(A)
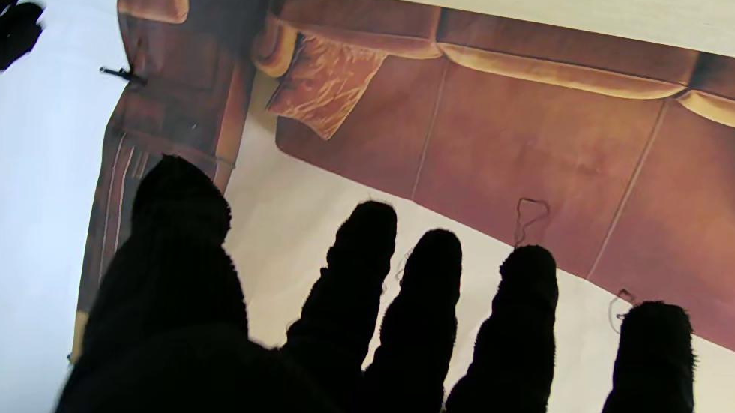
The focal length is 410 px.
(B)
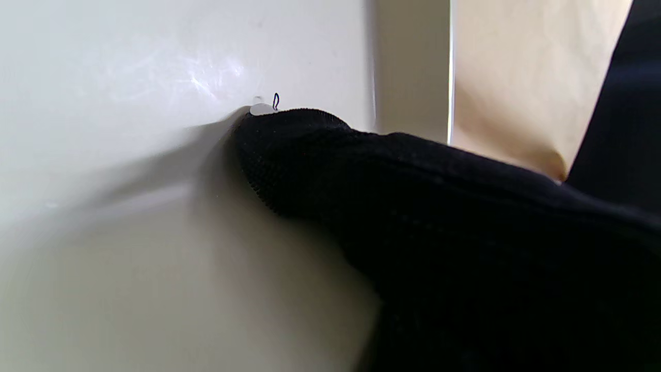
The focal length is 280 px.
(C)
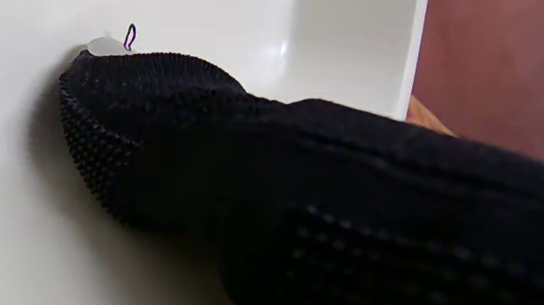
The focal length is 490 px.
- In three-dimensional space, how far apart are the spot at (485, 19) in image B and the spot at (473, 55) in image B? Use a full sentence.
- The direct distance between the spot at (485, 19) in image B and the spot at (473, 55) in image B works out to 0.075 metres.
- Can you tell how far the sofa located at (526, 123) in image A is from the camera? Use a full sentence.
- Relative to the camera, the sofa located at (526, 123) in image A sits at a depth of 0.674 metres.
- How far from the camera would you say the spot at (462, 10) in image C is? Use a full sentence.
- From the look of it, the spot at (462, 10) in image C is 0.634 metres from the camera.
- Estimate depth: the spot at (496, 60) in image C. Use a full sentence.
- From where the picture was taken, the spot at (496, 60) in image C is about 0.631 metres away.
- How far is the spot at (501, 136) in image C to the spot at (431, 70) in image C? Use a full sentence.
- Measured in 3D, the distance from the spot at (501, 136) in image C to the spot at (431, 70) in image C is 0.112 metres.
